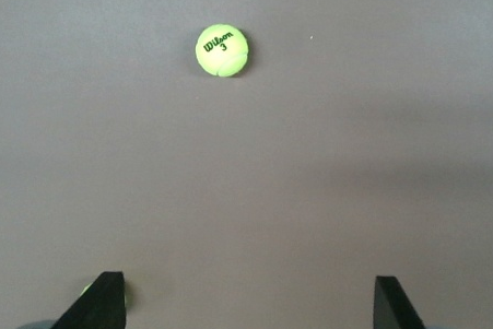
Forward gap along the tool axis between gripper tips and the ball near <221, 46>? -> Roughly 39.1 cm.
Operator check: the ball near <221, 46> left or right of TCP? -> Left.
